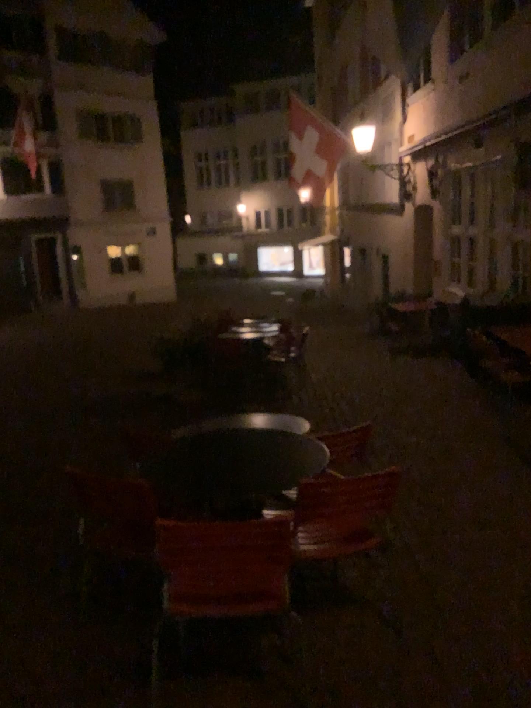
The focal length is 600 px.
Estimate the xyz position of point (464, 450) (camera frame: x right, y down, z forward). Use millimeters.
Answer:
(1586, 828, 4727)

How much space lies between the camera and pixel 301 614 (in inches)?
105

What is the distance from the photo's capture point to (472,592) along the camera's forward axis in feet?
9.17

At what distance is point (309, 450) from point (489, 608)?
1085 millimetres

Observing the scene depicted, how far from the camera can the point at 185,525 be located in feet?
6.16

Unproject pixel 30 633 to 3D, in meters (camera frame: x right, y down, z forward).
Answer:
(-1.00, 1.23, 2.55)

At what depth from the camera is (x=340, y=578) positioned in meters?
2.97

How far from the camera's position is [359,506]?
240 cm

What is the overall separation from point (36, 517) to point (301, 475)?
7.14 feet

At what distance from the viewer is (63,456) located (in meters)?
4.94

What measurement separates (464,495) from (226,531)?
251 centimetres

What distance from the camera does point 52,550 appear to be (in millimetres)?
3295

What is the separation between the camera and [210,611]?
203cm

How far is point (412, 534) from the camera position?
3.41 m

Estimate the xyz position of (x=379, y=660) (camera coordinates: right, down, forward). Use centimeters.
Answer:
(45, 124, 234)
